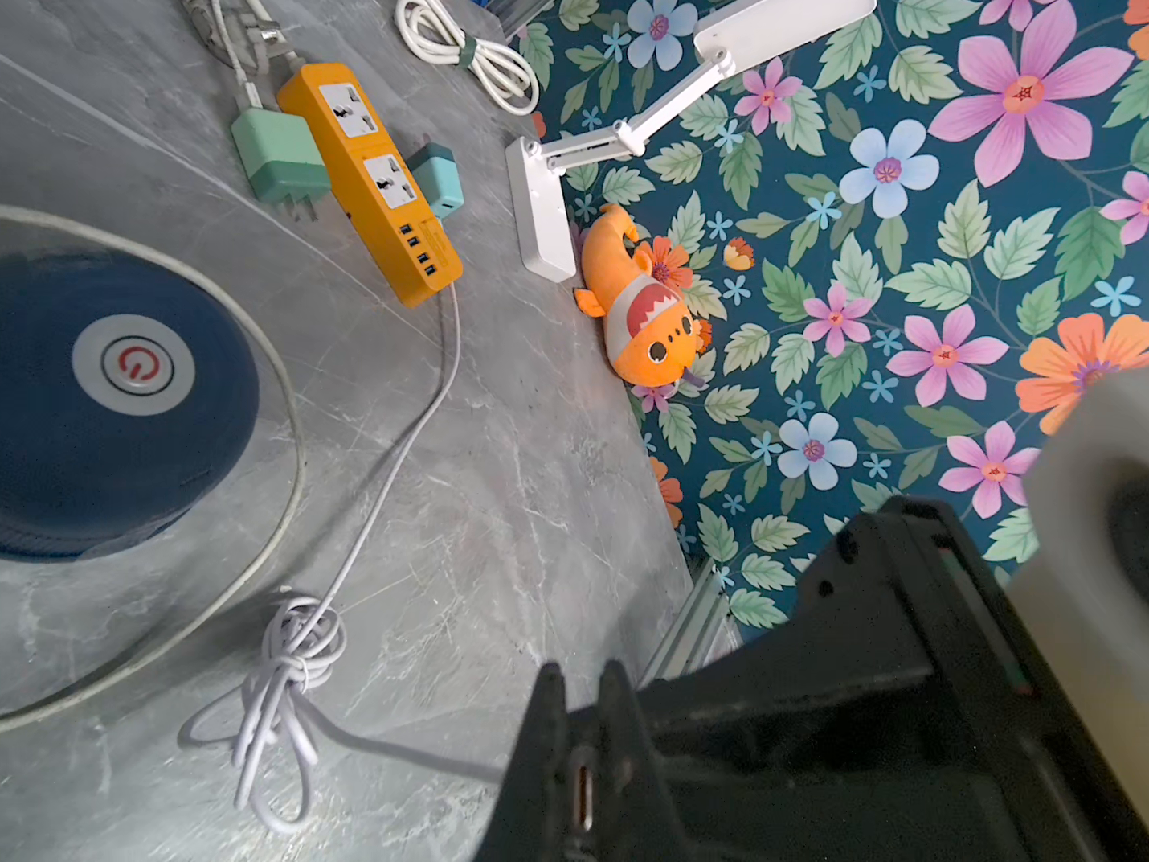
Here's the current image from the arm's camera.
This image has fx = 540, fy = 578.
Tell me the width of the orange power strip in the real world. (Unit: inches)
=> My estimate is 2.1 inches.
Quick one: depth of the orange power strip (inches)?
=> 14.6 inches.
